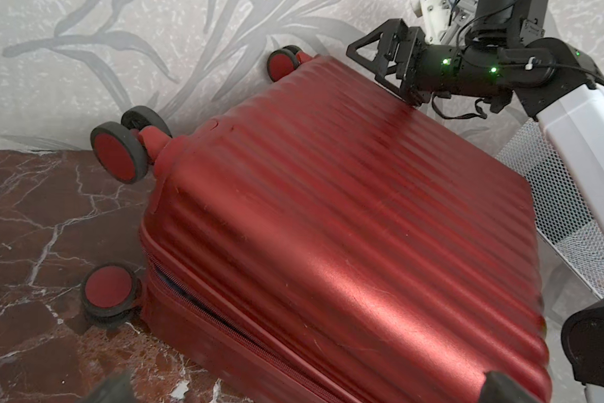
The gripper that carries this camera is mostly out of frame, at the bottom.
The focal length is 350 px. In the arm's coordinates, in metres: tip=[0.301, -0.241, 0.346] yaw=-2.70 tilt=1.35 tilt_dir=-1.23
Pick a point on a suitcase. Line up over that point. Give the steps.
Suitcase: at (339, 236)
Going straight down, the gripper lands: below the image
Error right in the image ≈ 0.074 m
Error up in the image ≈ 0.163 m
Image right, in the arm's axes = (cos(yaw), sin(yaw)) = (cos(-2.70), sin(-2.70)) = (-0.904, -0.427)
Image up, in the arm's axes = (-sin(yaw), cos(yaw)) = (0.427, -0.904)
Move = error right × image right + error up × image up = 0.074 × (-0.904, -0.427) + 0.163 × (0.427, -0.904) = (0.003, -0.179) m
Target = tip + move = (0.301, -0.241) + (0.003, -0.179) = (0.304, -0.420) m
Length of the move = √(0.003² + (-0.179)²) = 0.179 m
Lined up already (within 0.02 m)? 0.179 ≥ 0.02, so no
